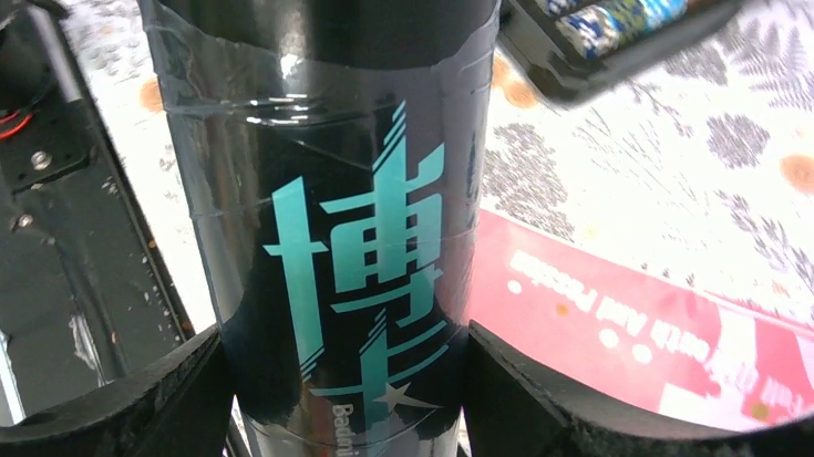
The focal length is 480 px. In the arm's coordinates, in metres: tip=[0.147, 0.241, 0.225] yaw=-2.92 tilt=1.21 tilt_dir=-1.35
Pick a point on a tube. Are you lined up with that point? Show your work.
Tube: pixel (326, 91)
Going straight down, the gripper lands at: (346, 329)
Gap right in the picture ~ -0.001 m
Gap up in the picture ~ 0.019 m
Picture right, in the arm's axes = (cos(yaw), sin(yaw)) = (cos(-2.92), sin(-2.92)) = (-0.976, -0.220)
Picture up, in the arm's axes = (-sin(yaw), cos(yaw)) = (0.220, -0.976)
Move = gap right * picture right + gap up * picture up = -0.001 * (-0.976, -0.220) + 0.019 * (0.220, -0.976) = (0.005, -0.018) m
New position = tip + move = (0.147, 0.241) + (0.005, -0.018) = (0.152, 0.223) m
Length of the move = sqrt(0.005**2 + (-0.018)**2) = 0.019 m
Lined up (within 0.02 m)? 0.019 < 0.02, so yes
